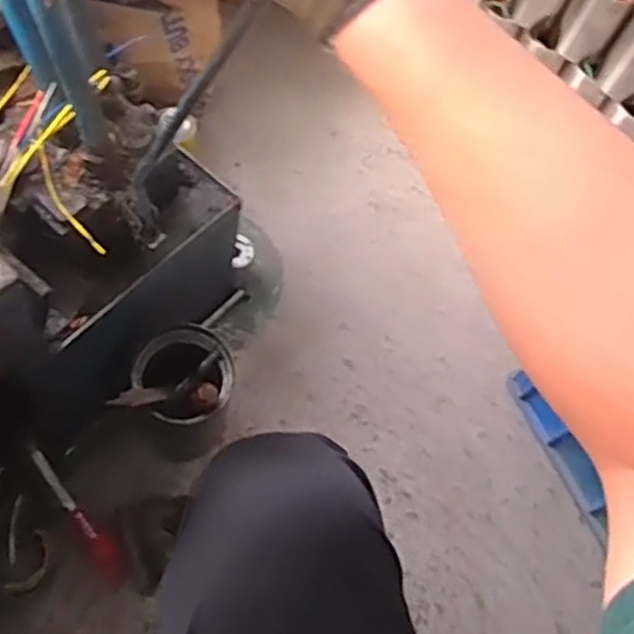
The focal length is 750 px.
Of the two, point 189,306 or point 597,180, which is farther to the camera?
point 189,306

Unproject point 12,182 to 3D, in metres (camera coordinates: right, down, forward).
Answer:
(-0.301, -0.132, 0.706)

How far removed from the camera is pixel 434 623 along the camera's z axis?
3.189 ft

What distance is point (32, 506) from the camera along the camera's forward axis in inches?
35.17

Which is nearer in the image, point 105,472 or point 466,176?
point 466,176

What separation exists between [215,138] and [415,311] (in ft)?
1.40

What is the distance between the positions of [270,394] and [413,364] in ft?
0.69

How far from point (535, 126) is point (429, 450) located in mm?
787

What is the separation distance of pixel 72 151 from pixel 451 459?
0.64m

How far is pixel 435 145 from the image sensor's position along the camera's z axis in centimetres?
33.5

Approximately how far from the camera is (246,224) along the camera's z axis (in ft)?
3.72

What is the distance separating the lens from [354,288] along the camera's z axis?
1.11 m

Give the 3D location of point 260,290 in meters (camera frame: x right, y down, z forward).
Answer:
(-0.084, -0.040, 1.102)

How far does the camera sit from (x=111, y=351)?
94.8cm

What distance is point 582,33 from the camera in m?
1.20

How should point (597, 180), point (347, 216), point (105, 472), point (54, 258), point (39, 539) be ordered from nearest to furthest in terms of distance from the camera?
point (597, 180) < point (54, 258) < point (39, 539) < point (105, 472) < point (347, 216)

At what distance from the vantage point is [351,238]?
114.8cm

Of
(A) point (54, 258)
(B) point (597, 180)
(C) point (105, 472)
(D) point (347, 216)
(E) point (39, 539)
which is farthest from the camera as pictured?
(D) point (347, 216)

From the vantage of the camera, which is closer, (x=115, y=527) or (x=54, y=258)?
(x=54, y=258)

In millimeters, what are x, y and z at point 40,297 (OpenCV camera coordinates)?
(-251, -17, 662)

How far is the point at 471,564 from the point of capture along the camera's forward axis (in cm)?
100.3

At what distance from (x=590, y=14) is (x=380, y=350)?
61.7 centimetres

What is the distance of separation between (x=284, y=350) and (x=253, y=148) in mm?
361
